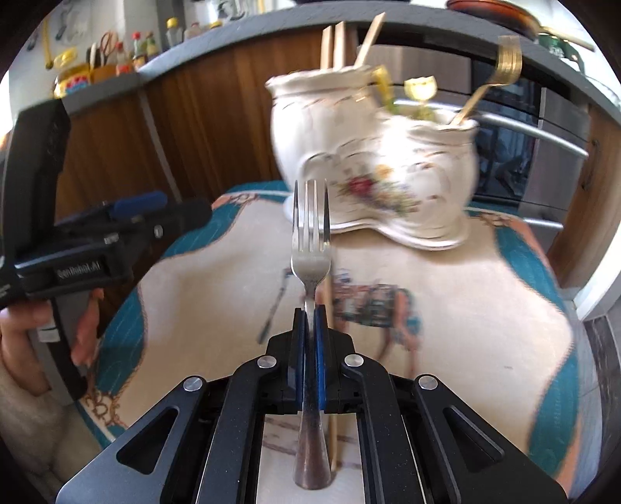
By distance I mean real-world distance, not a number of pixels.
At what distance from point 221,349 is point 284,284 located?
73mm

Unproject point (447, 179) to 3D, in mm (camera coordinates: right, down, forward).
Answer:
(93, -53, 138)

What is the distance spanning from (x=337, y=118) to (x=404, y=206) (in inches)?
3.17

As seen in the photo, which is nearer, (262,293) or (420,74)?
(262,293)

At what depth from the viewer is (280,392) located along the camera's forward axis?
68 mm

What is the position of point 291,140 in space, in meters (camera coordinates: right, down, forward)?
(-0.015, -0.086, 0.163)

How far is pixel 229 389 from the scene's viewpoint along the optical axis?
0.063m

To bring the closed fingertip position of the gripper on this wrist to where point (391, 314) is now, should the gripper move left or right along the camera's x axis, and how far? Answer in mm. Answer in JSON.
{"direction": "right", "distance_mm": 57}

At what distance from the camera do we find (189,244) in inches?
9.90

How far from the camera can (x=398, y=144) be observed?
0.144m

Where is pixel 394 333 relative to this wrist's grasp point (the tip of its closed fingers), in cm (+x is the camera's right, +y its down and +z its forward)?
(5.6, 1.6, 2.1)

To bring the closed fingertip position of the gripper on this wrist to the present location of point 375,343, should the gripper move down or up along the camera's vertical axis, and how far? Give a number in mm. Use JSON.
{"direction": "down", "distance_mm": 21}

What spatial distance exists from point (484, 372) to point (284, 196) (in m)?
0.281

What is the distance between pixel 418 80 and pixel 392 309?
201mm

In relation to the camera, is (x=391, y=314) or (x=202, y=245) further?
(x=202, y=245)

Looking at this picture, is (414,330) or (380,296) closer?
(414,330)

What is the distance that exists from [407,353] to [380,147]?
5.59 inches

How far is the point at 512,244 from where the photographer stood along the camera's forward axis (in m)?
0.186

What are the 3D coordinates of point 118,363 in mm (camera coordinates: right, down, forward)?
(-170, 95, 144)

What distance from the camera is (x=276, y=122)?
167mm

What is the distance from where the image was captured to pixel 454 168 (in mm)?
134

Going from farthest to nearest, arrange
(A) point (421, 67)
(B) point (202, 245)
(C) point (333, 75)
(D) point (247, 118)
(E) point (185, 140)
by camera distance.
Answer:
1. (E) point (185, 140)
2. (D) point (247, 118)
3. (A) point (421, 67)
4. (B) point (202, 245)
5. (C) point (333, 75)

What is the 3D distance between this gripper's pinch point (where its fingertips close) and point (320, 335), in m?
0.035

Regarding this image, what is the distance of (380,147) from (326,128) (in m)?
0.041

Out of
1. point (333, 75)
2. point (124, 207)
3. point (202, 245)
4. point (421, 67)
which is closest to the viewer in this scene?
point (333, 75)

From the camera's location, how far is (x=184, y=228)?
0.120 meters

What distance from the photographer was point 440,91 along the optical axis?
296 mm
